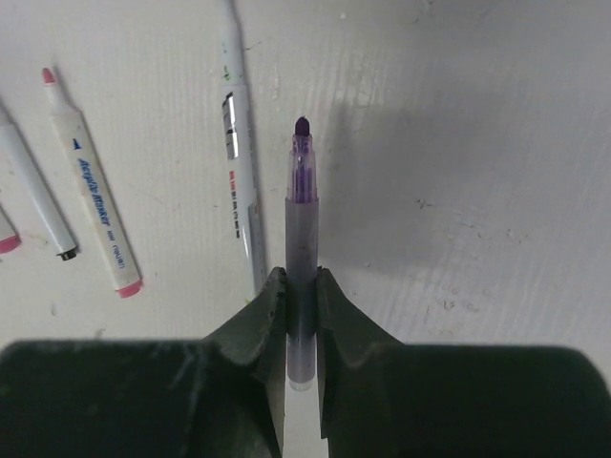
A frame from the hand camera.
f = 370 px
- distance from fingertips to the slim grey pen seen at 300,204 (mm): 40
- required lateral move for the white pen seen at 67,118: left
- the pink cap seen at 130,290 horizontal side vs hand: left
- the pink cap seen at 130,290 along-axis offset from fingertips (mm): 17
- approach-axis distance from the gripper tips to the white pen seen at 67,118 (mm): 60
